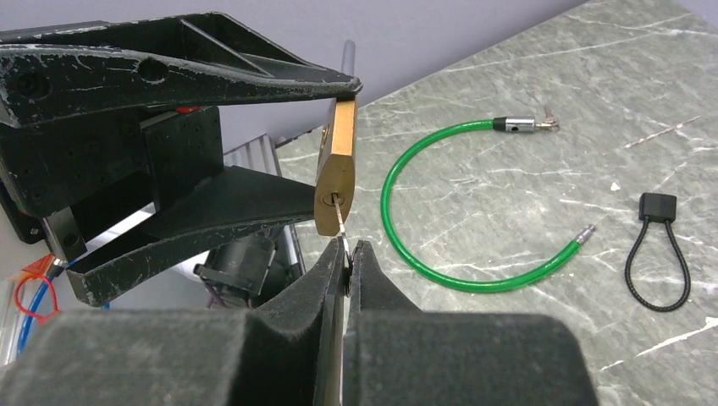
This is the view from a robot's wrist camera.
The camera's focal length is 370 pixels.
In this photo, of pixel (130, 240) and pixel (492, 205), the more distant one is pixel (492, 205).
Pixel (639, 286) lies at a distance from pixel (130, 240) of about 49.8 centimetres.
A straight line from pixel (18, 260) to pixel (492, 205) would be 48.6 centimetres long.
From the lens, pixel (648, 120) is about 50.7 centimetres away.
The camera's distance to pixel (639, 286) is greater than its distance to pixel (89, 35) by 29.3 centimetres.
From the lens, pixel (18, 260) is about 14.2 centimetres away.
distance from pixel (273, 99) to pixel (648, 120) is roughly 56.6 centimetres
